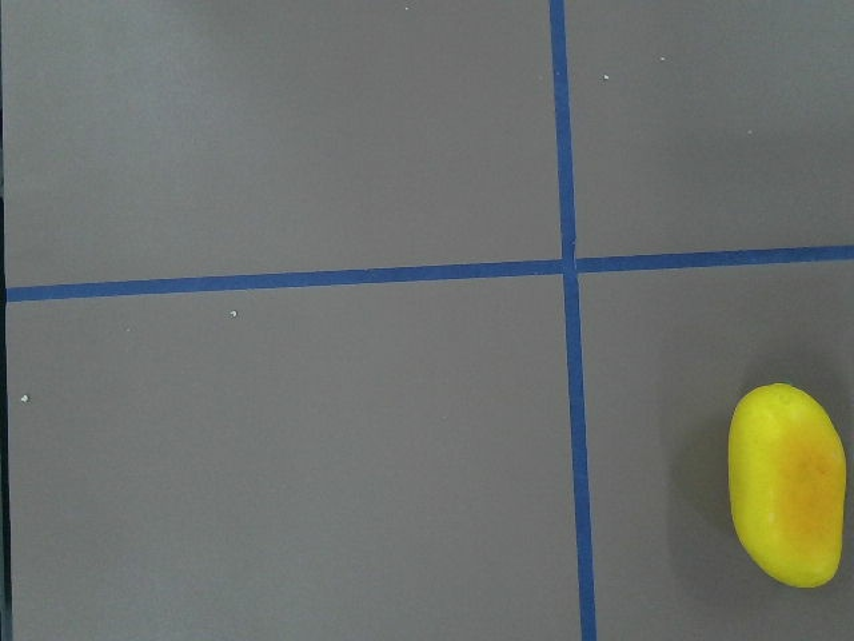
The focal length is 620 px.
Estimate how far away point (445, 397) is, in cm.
42.2
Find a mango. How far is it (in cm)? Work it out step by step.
Position in the image: (787, 484)
Endpoints: (787, 385), (787, 584)
Span in pixels = 584 - 385 = 199 px
True span ≈ 12.0 cm
Distance from the camera = focal length × true span / span in pixels = 620 × 12.0 / 199 = 37.4 cm
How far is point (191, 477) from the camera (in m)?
0.43
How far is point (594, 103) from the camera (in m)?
0.42
